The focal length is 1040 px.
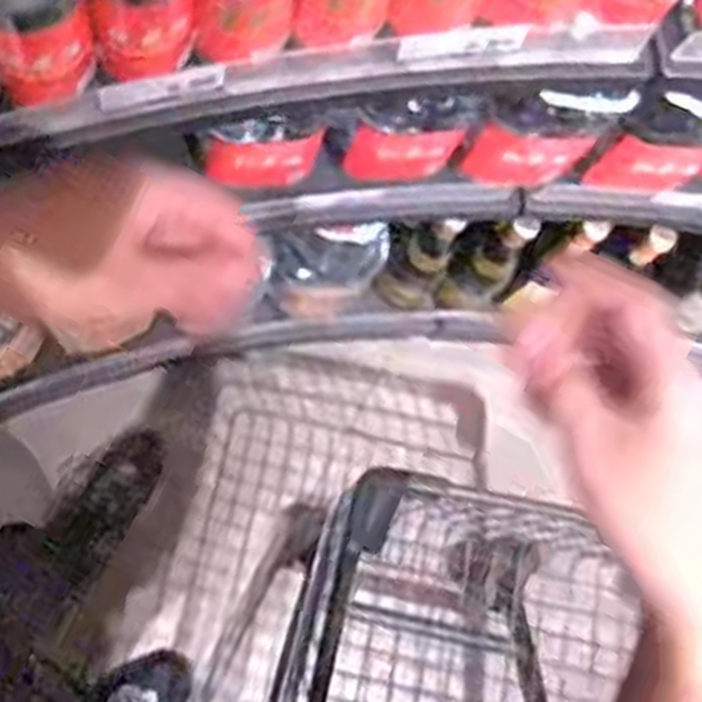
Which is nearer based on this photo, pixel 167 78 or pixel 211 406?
pixel 167 78

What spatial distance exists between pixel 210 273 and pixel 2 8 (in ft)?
0.87

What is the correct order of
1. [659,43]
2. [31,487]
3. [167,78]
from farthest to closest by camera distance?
[31,487] → [659,43] → [167,78]

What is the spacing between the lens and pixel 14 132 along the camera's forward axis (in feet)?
2.27

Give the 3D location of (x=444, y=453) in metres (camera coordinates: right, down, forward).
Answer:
(0.123, 0.136, 1.503)

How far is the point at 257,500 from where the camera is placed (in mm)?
1453

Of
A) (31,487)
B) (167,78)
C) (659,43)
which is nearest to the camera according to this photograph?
(167,78)

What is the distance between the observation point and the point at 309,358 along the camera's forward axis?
148.8 centimetres

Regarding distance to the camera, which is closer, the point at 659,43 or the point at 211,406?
the point at 659,43

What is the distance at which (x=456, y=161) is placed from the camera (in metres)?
1.01

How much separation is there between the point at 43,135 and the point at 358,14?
237 millimetres

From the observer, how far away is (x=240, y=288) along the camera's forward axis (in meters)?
0.45

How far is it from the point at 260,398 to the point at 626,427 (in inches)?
41.65

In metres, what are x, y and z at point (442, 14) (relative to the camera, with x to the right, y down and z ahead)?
(0.064, -0.234, 0.712)

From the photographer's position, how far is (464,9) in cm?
71.2

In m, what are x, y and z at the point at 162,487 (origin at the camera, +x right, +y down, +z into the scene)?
(-0.261, 0.185, 1.442)

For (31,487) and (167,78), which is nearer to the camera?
(167,78)

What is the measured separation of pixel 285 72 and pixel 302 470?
82.7 centimetres

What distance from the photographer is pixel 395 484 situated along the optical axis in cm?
77.9

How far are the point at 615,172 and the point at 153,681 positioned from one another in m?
0.83

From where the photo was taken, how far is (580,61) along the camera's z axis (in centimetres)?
78.4

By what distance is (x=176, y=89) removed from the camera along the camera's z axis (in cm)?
70.3

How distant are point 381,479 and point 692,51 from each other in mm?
385
